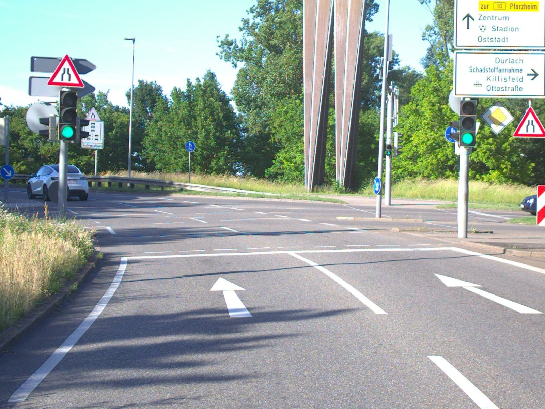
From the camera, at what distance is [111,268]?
2001cm

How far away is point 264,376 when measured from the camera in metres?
9.10

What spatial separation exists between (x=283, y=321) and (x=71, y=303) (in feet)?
10.4

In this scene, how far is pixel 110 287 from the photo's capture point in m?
16.6

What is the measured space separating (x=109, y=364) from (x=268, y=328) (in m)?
2.59

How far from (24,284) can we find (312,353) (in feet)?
11.7

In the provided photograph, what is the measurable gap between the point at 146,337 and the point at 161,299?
132 inches

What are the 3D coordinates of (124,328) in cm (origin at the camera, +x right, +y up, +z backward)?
(-154, -128, -1213)

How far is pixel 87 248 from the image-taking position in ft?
64.0

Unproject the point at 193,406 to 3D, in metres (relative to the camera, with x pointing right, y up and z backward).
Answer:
(-0.53, -1.35, -7.89)

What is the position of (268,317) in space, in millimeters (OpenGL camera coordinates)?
(-47, -1245, -13005)

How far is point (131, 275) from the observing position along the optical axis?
731 inches

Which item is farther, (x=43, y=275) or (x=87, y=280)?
(x=87, y=280)

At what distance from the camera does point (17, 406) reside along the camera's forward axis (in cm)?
803

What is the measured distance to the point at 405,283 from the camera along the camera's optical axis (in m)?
16.7

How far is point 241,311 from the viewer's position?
13.5 m

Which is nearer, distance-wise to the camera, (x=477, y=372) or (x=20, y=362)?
(x=477, y=372)

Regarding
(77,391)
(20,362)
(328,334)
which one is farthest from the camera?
(328,334)

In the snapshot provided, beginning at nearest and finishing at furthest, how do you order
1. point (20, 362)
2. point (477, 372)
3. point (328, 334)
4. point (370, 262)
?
point (477, 372), point (20, 362), point (328, 334), point (370, 262)

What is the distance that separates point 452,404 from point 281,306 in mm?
6037

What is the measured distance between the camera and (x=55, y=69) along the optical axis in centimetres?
2653

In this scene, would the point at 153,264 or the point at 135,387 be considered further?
the point at 153,264

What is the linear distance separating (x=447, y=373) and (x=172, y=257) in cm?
1374
